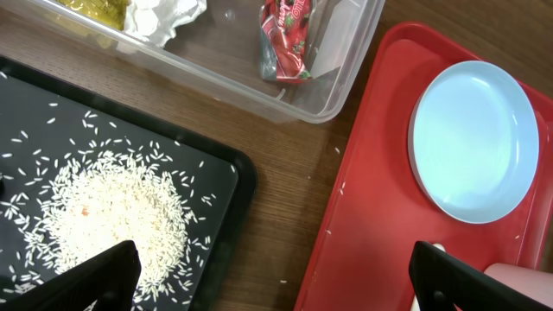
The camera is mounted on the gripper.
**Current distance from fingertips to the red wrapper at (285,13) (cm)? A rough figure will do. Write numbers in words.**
Twenty-two centimetres

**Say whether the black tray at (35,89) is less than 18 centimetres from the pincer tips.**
No

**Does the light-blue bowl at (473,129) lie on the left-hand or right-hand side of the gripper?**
Right

